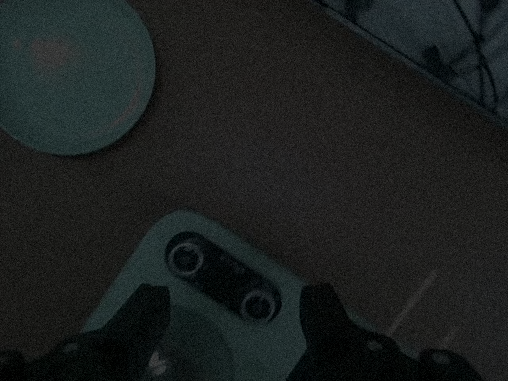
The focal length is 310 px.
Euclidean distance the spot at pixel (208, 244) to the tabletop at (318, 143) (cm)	17.9
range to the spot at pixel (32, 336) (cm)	36.4
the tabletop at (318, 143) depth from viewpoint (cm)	37.5
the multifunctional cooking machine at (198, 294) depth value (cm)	31.6
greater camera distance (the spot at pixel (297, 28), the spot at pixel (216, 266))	spot at pixel (297, 28)
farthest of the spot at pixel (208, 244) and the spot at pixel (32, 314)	spot at pixel (32, 314)
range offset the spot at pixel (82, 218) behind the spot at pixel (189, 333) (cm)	7.3
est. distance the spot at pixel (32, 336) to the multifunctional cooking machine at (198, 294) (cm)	22.3
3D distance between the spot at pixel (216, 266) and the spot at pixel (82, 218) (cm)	18.2
